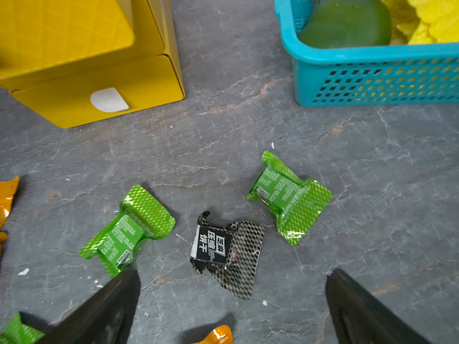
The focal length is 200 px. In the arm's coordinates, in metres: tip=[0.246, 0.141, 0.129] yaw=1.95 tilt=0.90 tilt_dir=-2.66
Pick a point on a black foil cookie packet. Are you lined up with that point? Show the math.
Black foil cookie packet: pixel (224, 250)
Going straight down, the gripper lands at: (247, 271)
Error right in the picture ≈ -0.023 m
Error up in the picture ≈ 0.018 m
Picture right, in the arm's axes = (cos(yaw), sin(yaw)) = (cos(1.95), sin(1.95)) = (-0.370, 0.929)
Picture up, in the arm's axes = (-sin(yaw), cos(yaw)) = (-0.929, -0.370)
Move = error right × picture right + error up × picture up = -0.023 × (-0.370, 0.929) + 0.018 × (-0.929, -0.370) = (-0.008, -0.028) m
Target = tip + move = (0.246, 0.141) + (-0.008, -0.028) = (0.238, 0.113) m
Distance to move = √((-0.008)² + (-0.028)²) = 0.029 m
Lined up (within 0.02 m)? 0.029 ≥ 0.02, so no
